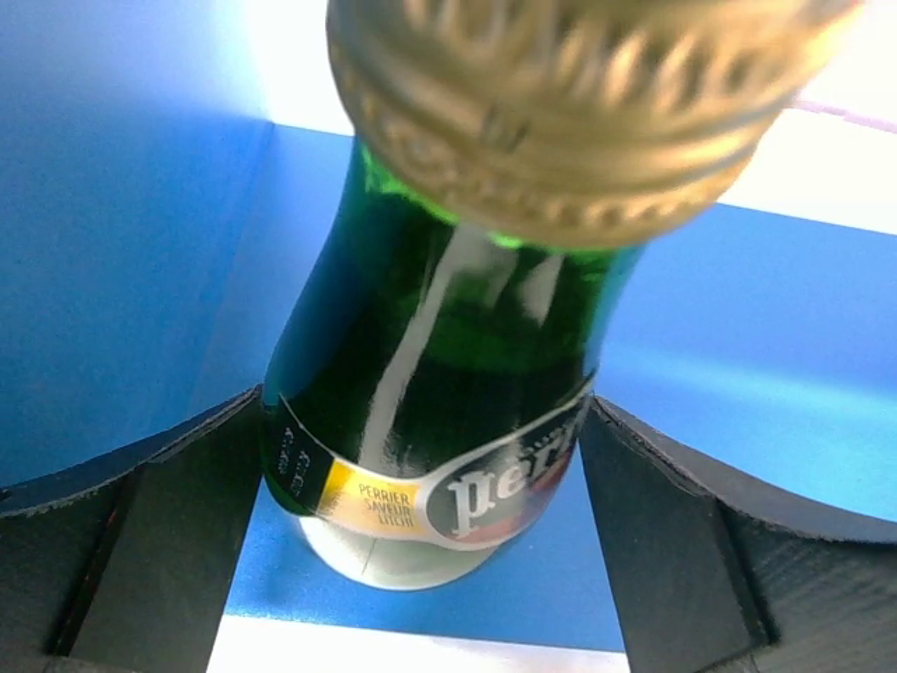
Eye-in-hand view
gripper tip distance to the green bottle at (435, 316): 6.9cm.
